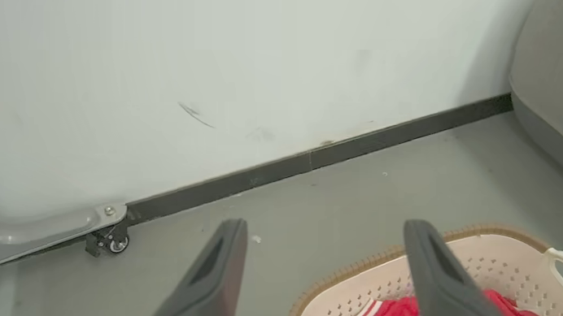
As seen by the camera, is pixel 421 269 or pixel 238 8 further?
pixel 238 8

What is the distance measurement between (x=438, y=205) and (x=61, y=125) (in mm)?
559

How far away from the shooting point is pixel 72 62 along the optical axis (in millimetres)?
521

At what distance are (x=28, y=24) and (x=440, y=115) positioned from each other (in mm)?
618

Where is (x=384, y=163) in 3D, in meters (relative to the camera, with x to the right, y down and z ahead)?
(0.186, 0.009, 0.694)

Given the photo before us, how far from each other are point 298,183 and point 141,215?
269 millimetres

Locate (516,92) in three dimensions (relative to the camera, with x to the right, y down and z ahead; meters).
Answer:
(0.386, -0.111, 0.614)

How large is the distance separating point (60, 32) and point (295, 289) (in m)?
0.430

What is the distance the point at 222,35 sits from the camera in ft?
1.767

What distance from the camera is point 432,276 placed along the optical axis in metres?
0.080

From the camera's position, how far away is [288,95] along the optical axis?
613 millimetres

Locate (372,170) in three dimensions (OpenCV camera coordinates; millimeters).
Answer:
(162, 22, 687)

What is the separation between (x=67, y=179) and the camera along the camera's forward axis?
614 millimetres

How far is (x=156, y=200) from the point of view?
0.672 m

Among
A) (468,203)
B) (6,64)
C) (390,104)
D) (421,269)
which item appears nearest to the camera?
(421,269)

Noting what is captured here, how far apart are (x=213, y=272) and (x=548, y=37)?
617 millimetres

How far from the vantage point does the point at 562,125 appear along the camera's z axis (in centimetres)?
52.3

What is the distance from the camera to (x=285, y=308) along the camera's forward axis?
1.718ft

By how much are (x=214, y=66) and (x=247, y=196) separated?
0.769 feet

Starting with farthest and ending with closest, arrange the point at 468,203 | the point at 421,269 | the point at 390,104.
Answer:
the point at 390,104 > the point at 468,203 > the point at 421,269

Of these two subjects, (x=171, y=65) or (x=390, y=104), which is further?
(x=390, y=104)

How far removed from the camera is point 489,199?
1.967 ft

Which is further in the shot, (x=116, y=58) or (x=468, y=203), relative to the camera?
(x=468, y=203)
